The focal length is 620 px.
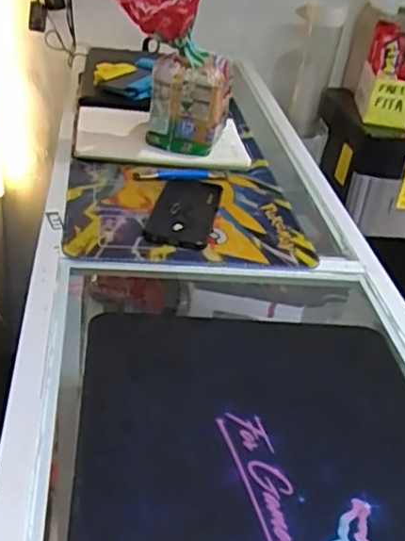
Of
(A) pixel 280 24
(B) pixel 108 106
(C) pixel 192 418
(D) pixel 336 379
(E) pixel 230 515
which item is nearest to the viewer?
(E) pixel 230 515

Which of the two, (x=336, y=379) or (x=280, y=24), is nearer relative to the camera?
(x=336, y=379)

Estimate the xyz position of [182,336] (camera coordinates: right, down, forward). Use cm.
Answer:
(-1.9, 6.2, 58.2)

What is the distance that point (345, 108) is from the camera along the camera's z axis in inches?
54.10

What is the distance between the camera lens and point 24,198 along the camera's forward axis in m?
1.500

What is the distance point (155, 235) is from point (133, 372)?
0.219m

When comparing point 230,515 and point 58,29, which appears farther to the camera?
point 58,29

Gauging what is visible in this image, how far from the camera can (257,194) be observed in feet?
2.796

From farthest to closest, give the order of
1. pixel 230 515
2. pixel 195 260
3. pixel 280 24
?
pixel 280 24 > pixel 195 260 > pixel 230 515

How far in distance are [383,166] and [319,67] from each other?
0.820 ft

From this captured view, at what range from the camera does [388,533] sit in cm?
43.3

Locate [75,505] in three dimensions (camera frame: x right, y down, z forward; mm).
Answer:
(-86, 160, 412)

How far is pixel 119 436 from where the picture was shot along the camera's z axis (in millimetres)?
472

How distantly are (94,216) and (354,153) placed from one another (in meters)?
0.703

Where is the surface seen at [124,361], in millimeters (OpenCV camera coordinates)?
(-69, 80, 543)

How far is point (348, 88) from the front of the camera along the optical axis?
4.861 feet

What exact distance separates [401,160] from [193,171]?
0.566 m

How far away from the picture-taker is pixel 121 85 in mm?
1033

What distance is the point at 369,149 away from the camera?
1.262 m

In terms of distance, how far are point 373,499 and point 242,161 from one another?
573 millimetres

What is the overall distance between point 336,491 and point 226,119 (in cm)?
70.6

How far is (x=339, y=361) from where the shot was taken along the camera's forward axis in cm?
57.3

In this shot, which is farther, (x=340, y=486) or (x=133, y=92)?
(x=133, y=92)
